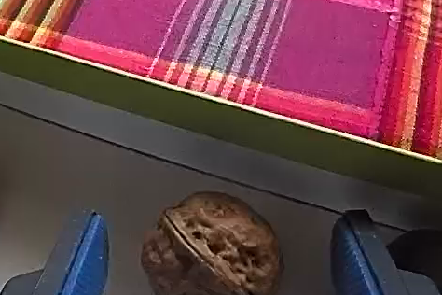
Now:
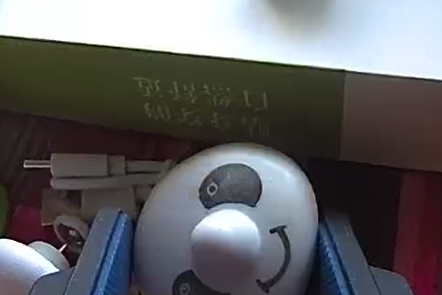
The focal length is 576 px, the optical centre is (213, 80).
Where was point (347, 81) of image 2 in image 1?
out of view
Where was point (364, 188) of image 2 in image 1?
out of view
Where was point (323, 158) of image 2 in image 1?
out of view
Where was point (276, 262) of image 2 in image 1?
out of view
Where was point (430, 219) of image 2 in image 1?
out of view
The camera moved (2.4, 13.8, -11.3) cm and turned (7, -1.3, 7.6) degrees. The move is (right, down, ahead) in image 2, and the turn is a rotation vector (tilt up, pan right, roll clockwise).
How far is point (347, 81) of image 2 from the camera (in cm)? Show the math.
Match in image 1: out of view, so can't triangulate
Estimated depth ≈ 11.9 cm
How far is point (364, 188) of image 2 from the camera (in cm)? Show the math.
Match in image 1: out of view, so can't triangulate
Estimated depth ≈ 14.1 cm
